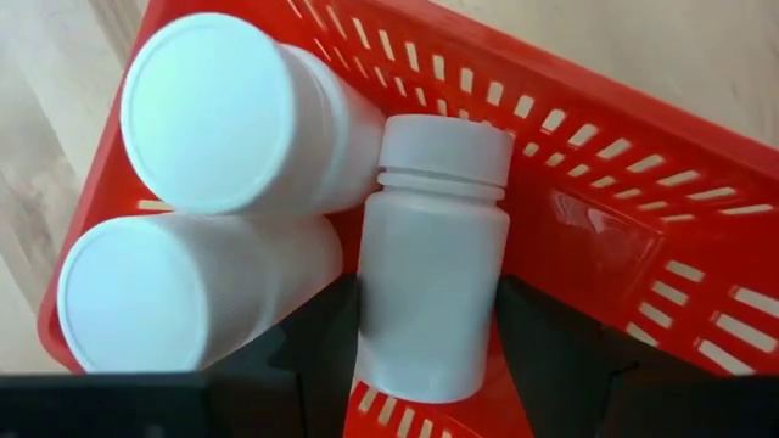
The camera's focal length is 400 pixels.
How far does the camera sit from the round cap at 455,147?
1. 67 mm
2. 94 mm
2. 94 mm
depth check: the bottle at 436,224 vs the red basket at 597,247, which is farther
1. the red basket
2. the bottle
1. the red basket
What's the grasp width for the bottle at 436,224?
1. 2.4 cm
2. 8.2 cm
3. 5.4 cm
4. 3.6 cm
4. 3.6 cm
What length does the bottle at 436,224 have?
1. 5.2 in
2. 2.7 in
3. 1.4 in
2. 2.7 in
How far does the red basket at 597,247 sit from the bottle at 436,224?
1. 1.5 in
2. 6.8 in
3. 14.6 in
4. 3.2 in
4. 3.2 in
